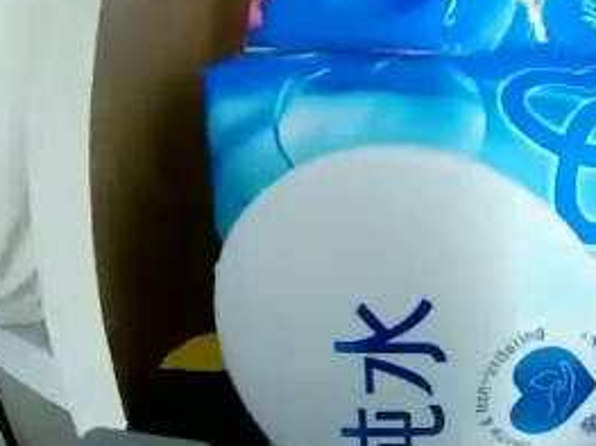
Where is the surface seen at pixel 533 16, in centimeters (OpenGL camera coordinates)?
(4.9, 4.3, -8.4)

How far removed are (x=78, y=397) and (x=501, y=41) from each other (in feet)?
0.779

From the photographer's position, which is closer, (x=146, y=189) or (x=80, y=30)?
(x=146, y=189)

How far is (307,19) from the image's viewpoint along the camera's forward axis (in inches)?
3.86

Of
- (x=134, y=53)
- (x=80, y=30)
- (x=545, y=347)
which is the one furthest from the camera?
(x=80, y=30)

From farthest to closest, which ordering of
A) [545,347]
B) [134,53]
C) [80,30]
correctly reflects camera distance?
[80,30]
[134,53]
[545,347]

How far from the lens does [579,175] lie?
65mm

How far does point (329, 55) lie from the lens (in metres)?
0.083

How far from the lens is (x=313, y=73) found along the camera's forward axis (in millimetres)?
80

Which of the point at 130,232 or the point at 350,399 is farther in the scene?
the point at 130,232

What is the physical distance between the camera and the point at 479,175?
0.064 m

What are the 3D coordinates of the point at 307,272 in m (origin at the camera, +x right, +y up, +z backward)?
(0.001, -0.007, -0.070)

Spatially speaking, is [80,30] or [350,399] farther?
[80,30]

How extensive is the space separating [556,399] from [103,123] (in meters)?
0.089

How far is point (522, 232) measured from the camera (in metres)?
0.062

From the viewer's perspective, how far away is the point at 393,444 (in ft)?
0.232

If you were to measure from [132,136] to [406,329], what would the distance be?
2.44 inches

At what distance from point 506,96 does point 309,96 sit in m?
0.033

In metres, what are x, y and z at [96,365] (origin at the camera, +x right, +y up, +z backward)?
(-0.098, -0.069, -0.203)

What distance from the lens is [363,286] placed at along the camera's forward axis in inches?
2.67

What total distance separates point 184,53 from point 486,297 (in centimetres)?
8.3

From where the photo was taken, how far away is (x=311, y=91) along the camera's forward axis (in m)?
0.079
